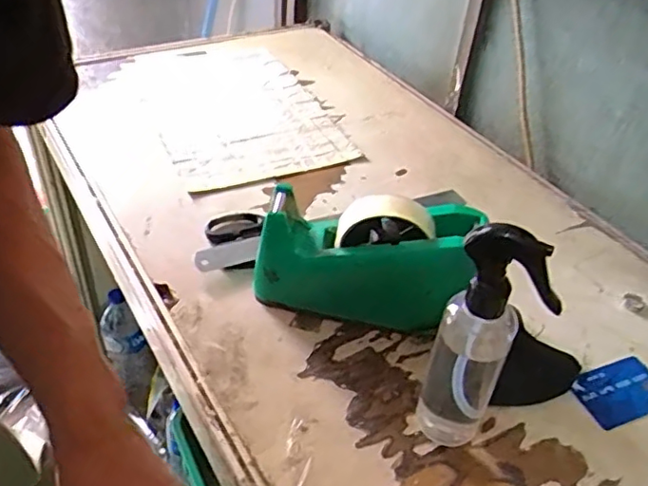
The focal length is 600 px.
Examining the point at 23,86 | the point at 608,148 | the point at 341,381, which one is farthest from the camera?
the point at 608,148

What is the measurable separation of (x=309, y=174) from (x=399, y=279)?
24.5 centimetres

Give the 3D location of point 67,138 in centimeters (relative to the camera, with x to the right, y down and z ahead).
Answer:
(-31.5, -12.9, 73.8)

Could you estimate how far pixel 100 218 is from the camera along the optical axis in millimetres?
649

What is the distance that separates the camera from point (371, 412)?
1.578ft

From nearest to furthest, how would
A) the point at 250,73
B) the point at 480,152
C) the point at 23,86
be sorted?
1. the point at 23,86
2. the point at 480,152
3. the point at 250,73

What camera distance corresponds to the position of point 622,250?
66.7cm

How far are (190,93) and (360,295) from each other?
471mm

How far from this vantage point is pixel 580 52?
0.775 meters

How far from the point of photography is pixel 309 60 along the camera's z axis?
100.0cm

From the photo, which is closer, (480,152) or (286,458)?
(286,458)

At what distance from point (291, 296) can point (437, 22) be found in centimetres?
59.7

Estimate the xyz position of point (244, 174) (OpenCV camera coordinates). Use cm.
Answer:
(-9.4, -8.2, 71.1)

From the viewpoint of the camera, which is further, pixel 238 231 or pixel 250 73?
pixel 250 73

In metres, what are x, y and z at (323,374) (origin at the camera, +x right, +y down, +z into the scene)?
(0.000, 0.110, 0.503)

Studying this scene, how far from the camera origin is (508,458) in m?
0.460

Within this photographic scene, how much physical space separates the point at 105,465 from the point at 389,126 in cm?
59.7

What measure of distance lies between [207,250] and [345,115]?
341 millimetres

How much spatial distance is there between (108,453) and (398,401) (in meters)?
0.247

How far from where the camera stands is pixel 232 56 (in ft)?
3.066

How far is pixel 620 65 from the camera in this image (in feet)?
2.333

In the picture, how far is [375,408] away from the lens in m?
0.484

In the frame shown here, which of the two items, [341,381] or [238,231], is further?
[238,231]
